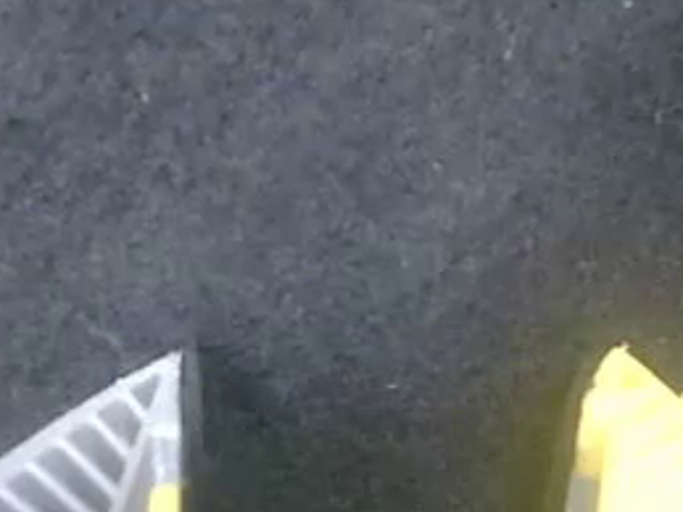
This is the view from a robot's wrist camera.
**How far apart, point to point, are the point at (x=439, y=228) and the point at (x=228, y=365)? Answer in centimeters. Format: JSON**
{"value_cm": 2.6}

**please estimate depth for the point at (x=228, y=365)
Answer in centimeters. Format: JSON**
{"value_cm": 12.6}

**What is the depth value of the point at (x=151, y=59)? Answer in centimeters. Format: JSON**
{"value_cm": 11.8}

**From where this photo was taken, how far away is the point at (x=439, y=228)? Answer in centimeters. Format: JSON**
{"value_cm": 12.5}

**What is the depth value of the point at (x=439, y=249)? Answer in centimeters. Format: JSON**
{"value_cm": 12.6}

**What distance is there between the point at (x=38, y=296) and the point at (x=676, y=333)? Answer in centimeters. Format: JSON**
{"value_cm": 6.8}

